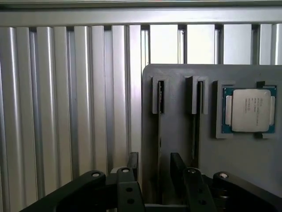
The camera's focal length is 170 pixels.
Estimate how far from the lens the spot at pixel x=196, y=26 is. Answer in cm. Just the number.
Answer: 18.7
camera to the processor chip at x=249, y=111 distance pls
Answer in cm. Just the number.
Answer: 16.9
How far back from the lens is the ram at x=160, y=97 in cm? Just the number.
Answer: 16.5
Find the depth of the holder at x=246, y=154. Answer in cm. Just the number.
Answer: 18.6
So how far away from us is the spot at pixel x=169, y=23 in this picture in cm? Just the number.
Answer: 18.7
